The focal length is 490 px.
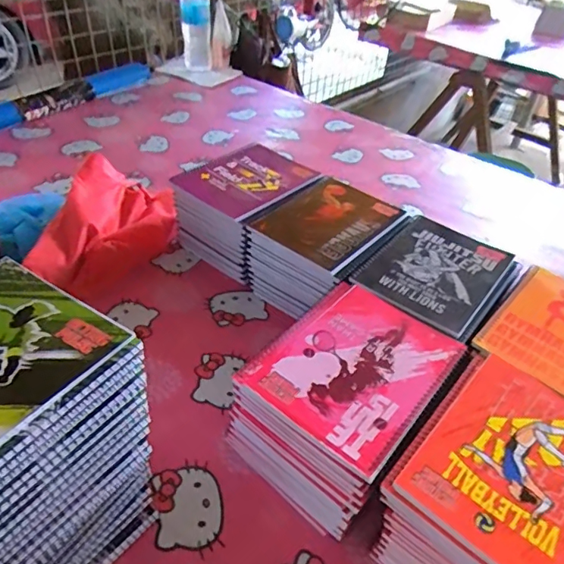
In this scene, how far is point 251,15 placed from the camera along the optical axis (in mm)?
1659

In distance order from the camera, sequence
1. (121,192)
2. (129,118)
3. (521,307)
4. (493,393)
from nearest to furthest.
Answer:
(493,393)
(521,307)
(121,192)
(129,118)

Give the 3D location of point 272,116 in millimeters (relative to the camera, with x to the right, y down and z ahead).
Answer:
(-24, -425, 1263)

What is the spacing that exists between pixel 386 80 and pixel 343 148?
163.7 centimetres

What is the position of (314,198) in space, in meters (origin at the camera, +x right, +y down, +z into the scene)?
(0.050, -0.127, 0.743)

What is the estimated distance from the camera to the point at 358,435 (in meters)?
0.447

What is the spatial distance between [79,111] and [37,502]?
1.065 metres

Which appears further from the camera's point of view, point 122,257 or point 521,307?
point 122,257

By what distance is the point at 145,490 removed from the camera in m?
0.489

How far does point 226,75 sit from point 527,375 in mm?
1285

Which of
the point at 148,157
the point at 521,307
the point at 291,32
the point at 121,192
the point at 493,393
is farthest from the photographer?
the point at 291,32

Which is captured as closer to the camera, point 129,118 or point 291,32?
point 129,118

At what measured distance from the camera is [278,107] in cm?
132.2

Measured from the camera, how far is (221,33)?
1.576 m

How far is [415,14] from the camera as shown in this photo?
1.984 m

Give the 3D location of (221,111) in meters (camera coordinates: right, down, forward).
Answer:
(-0.155, -0.441, 1.273)

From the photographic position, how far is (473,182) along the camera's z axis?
1.051 metres

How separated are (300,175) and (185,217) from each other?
197 millimetres

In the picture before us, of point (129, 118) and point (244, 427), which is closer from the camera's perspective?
point (244, 427)

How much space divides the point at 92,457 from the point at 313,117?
3.506 feet

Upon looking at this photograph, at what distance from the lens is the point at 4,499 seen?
0.322 m

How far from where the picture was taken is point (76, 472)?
0.380 m

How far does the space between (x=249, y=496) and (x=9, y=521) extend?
10.01 inches
